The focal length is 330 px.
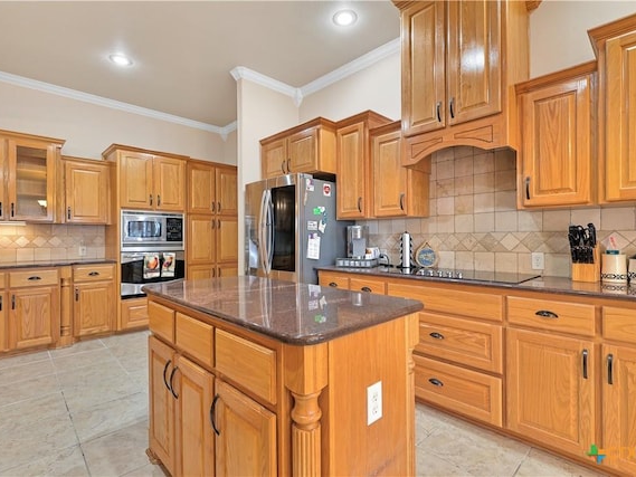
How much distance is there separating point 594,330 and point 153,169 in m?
4.56

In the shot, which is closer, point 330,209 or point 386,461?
point 386,461

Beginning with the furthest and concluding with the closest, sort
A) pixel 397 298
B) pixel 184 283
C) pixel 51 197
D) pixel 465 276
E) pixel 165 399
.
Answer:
pixel 51 197 → pixel 465 276 → pixel 184 283 → pixel 165 399 → pixel 397 298

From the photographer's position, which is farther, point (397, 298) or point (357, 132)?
point (357, 132)

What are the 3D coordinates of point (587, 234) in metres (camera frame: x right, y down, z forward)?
(1.58, -0.03, 1.89)

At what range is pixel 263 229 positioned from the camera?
326 cm

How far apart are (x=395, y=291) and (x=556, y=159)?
128cm

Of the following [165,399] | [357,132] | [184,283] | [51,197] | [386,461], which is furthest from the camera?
[51,197]

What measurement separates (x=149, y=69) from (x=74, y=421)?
11.0 ft

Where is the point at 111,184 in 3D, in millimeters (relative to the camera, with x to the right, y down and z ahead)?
(-2554, -663, 4105)

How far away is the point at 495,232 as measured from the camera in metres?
2.46

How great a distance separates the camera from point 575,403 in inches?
64.1

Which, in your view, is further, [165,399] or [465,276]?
[465,276]

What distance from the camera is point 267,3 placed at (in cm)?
259

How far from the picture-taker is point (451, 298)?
2.06 metres

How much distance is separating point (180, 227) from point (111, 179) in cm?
98

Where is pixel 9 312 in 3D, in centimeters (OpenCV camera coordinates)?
(-307, 73, 332)

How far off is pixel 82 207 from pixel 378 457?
427 cm

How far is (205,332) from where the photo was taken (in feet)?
3.96

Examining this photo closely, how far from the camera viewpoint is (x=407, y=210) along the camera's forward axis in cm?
270

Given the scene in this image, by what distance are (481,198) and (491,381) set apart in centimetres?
133

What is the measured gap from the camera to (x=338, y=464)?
909mm

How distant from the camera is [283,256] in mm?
3124
